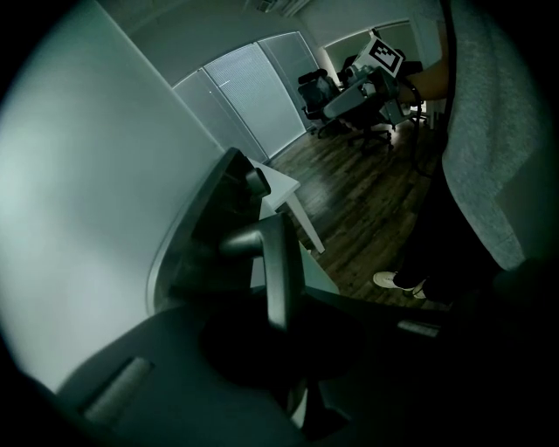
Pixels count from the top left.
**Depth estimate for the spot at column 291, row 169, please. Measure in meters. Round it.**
2.04 m

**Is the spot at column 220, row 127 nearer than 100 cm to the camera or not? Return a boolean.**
false

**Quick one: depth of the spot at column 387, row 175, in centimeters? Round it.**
109 cm

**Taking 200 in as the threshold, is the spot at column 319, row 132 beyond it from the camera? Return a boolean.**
false

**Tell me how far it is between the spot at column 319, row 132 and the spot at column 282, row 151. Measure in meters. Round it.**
0.85 m

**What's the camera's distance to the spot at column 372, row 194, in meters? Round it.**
1.08 m

